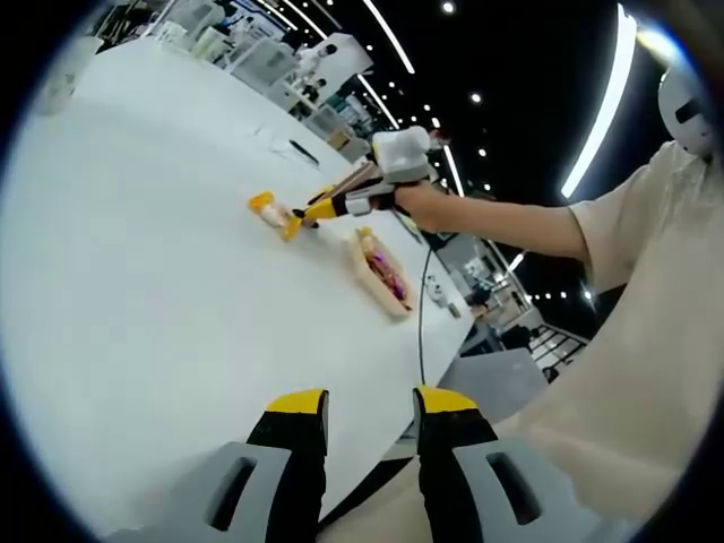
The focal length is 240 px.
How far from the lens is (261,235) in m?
0.26

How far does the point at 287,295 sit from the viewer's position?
24.3cm

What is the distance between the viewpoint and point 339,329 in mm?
284

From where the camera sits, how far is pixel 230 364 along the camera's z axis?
0.471ft

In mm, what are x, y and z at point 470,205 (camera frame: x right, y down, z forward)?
(147, -102, 309)

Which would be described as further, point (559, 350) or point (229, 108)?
point (559, 350)

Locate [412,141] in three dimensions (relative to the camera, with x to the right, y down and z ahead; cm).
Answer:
(5.9, -17.4, 27.1)

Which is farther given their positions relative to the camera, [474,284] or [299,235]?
[474,284]

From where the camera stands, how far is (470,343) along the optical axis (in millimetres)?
3163

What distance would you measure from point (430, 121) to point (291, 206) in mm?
5679

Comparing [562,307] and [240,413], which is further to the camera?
[562,307]

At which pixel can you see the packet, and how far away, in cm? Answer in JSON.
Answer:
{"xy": [269, 208], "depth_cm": 28.5}

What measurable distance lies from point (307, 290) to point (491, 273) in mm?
5365

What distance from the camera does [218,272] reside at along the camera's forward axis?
0.596 feet

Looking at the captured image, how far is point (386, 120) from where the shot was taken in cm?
491.3

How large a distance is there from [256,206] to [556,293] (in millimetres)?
5800

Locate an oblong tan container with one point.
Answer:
[382, 269]

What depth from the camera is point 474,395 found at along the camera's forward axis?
43.2 centimetres

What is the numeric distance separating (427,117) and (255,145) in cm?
561.4
